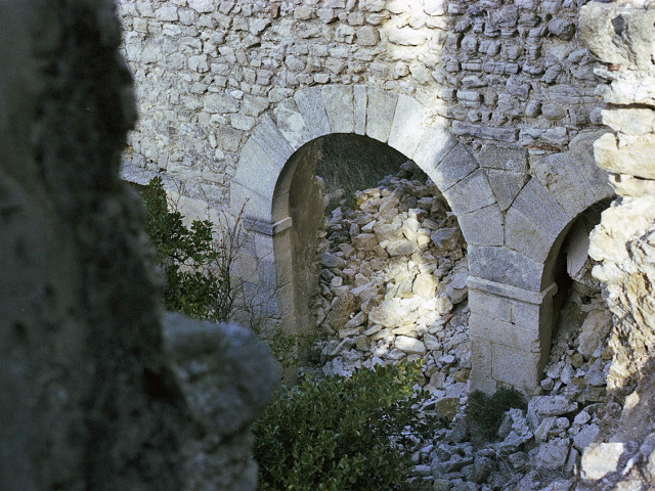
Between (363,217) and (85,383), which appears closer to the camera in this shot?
(85,383)

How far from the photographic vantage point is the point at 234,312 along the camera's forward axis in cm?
747

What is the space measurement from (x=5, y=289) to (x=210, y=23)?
6357 mm

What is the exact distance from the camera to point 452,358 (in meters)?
7.34

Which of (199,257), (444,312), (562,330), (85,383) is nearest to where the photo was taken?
(85,383)

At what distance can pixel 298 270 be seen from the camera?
779 centimetres

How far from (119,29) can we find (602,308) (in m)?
6.08

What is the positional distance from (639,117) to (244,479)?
2247 millimetres

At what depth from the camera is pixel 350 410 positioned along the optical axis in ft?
15.3

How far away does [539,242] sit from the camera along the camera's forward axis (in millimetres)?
5910

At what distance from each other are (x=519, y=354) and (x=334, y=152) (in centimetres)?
527

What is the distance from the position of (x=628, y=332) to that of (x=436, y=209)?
5.84 m

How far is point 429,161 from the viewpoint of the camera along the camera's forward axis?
20.4ft

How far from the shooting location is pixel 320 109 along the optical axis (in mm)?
6606

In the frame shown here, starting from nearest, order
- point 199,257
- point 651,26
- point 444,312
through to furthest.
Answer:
point 651,26, point 199,257, point 444,312

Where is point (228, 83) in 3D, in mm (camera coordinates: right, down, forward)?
(-861, -1415, 7063)

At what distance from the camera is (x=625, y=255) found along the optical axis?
2.95 metres

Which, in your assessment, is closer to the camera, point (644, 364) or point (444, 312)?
point (644, 364)

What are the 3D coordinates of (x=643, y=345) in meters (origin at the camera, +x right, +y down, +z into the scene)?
(1.16, 0.37, 2.97)

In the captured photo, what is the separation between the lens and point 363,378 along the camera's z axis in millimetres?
4897

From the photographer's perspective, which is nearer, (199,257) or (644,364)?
(644,364)

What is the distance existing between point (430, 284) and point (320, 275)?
1121 millimetres

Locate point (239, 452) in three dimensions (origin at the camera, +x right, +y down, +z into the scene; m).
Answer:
(-0.13, 0.31, 1.21)
